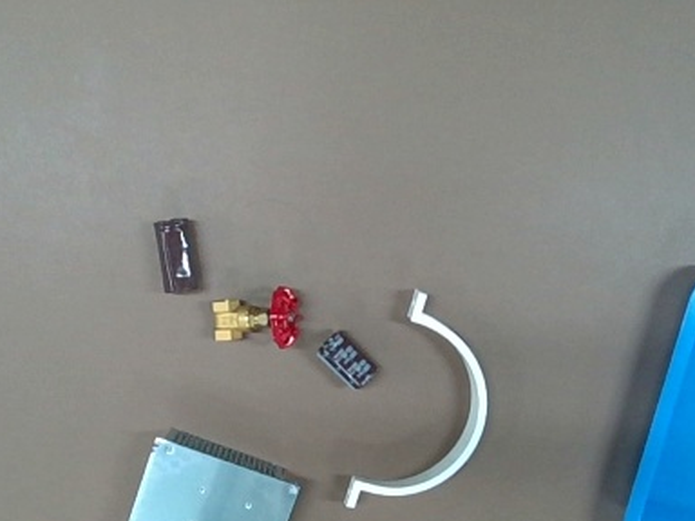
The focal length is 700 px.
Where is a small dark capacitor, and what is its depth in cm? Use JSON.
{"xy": [350, 360], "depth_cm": 59.6}
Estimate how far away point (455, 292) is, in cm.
61.2
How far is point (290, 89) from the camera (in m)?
0.596
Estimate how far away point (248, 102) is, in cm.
59.9
